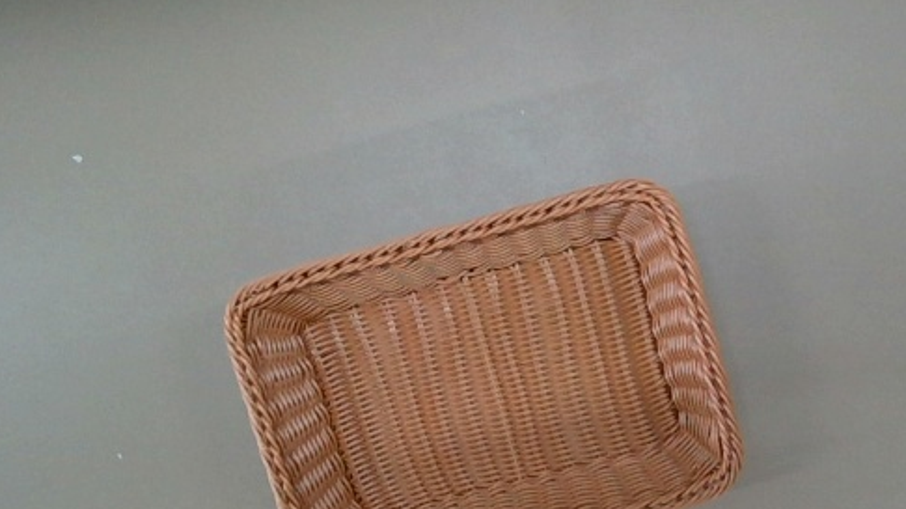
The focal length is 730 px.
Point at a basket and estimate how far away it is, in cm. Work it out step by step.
Pixel: (679, 330)
Edges: (262, 450), (713, 327)
Apparent size = √((713 - 262)² + (450 - 327)²) = 467 px
True size ≈ 34.2 cm
Depth = focal length · true size / apparent size = 730 · 34.2 / 467 = 53.5 cm
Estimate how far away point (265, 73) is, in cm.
56.2
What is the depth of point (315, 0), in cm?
55.7
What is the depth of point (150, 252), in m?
0.58
